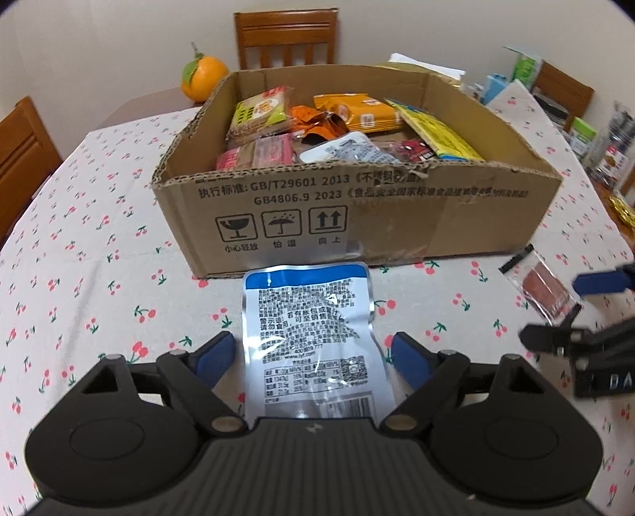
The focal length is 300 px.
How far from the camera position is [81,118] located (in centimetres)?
97.3

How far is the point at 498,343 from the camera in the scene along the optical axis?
0.153 m

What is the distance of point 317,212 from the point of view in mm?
147

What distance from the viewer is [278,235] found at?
0.157 m

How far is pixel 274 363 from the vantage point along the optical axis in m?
0.146

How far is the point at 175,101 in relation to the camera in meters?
0.417

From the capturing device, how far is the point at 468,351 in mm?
152

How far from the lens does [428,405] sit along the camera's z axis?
6.6 centimetres

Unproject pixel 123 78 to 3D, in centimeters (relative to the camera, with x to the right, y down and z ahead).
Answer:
(-83.5, -82.3, 89.1)

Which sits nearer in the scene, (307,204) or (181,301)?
(307,204)

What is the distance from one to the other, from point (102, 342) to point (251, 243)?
119mm

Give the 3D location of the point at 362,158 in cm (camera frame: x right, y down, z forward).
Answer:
(3.2, -7.2, 18.6)

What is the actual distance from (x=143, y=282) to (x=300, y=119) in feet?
0.643

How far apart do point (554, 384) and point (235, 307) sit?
0.694 ft

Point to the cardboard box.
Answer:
[357, 214]

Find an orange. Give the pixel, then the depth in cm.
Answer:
(204, 77), 35.6 cm

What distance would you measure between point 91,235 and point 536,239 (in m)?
0.401

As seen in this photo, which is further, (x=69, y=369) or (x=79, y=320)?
(x=79, y=320)
